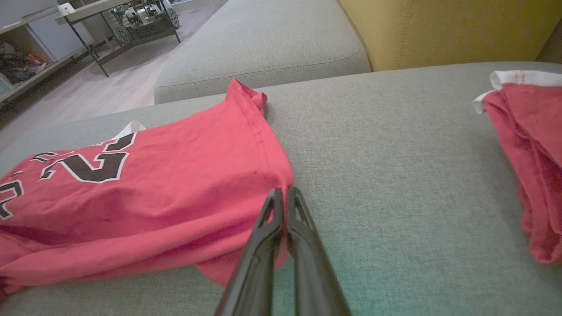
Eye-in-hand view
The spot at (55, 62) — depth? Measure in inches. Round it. Around 72 in
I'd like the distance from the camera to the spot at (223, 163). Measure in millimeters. Around 179 mm
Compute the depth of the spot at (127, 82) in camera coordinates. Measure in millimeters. Around 1569 mm
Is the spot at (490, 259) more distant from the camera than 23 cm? Nope
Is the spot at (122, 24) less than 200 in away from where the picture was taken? Yep
